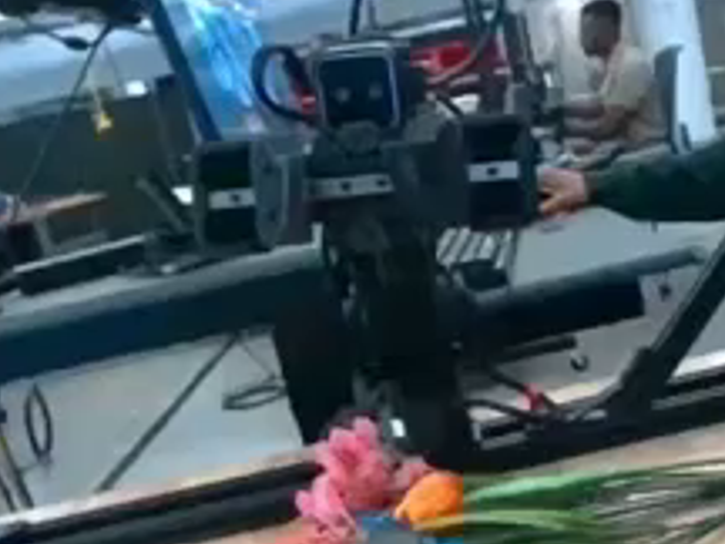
For the log: distance between the point at x=327, y=508 and the point at x=367, y=303 in metres? A rough figure will do. Number only.
=> 0.15
For the log: distance between the point at x=599, y=441 and the point at x=21, y=88 in metres? A rough figure will do. Number only.
=> 4.05
For the log: distance between the point at x=585, y=434 and the point at x=632, y=297 in metres? A rough figure will do. Number only.
=> 0.38
Which object lies further away from the lens, the point at x=21, y=88 or the point at x=401, y=394?
=> point at x=21, y=88
Depth of the point at x=585, y=434 from the viewer in metres? A rough figure will do. Number only.
=> 0.76
Please verify whether the lens is less than 0.4 meters from the point at x=367, y=303.
=> No.
